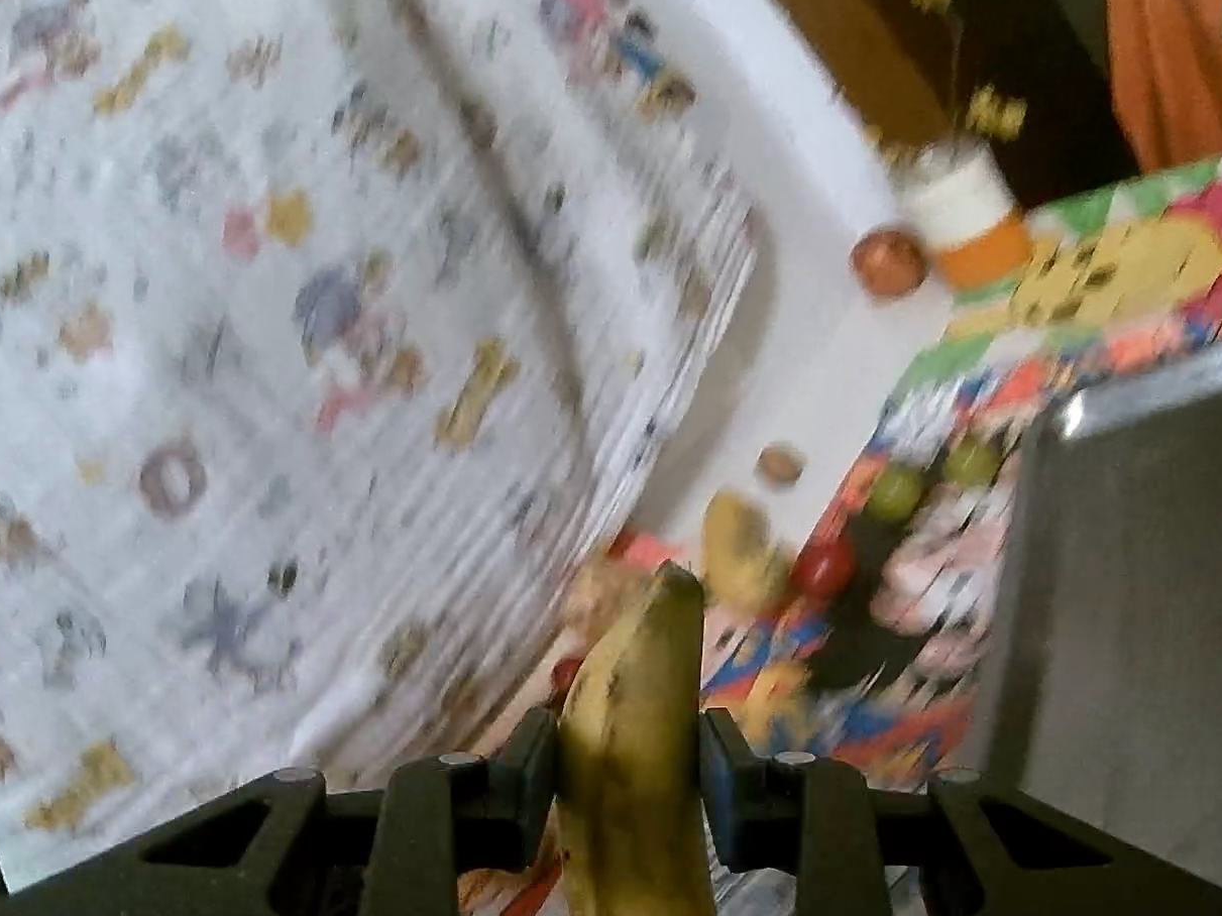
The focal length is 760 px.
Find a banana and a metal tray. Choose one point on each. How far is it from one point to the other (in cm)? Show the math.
Banana: pixel (627, 731), depth ≈ 12.0 cm
Metal tray: pixel (1204, 672), depth ≈ 18.4 cm
Gap across the image ≈ 18.1 cm
Depth gap = 18.4 - 12.0 = 6.4 cm
Straight-line distance = sqrt(gap across the image^2 + depth gap^2) = sqrt(18.1^2 + 6.4^2) = 19.2 cm
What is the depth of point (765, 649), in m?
0.348
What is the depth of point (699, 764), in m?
0.121
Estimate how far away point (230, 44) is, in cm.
32.0
